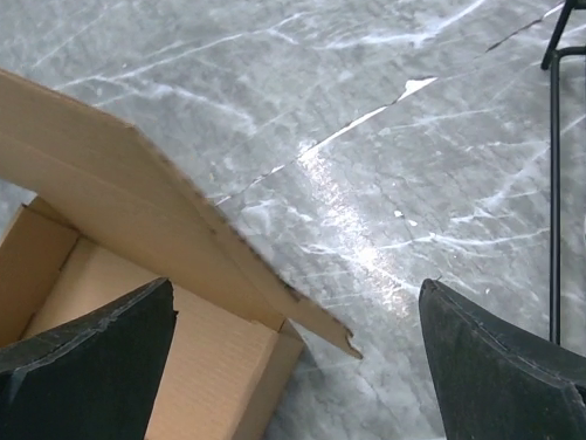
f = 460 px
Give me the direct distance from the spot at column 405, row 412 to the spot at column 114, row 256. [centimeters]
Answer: It comes to 20.7cm.
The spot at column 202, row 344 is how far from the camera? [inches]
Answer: 10.8in from the camera.
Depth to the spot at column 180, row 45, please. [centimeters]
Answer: Somewhere near 36.8cm.
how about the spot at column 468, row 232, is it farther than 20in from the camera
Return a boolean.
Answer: false
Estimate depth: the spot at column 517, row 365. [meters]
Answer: I'd say 0.078m.
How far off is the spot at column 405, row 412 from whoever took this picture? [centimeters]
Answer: About 23.2cm.
